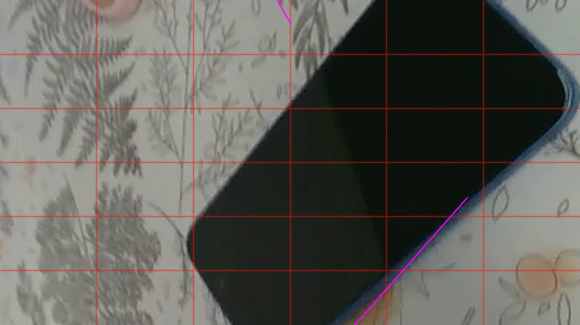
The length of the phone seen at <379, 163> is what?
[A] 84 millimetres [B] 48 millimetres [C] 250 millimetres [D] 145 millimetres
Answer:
[D] 145 millimetres
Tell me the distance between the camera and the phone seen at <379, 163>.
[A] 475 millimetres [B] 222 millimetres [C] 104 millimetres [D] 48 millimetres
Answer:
[B] 222 millimetres
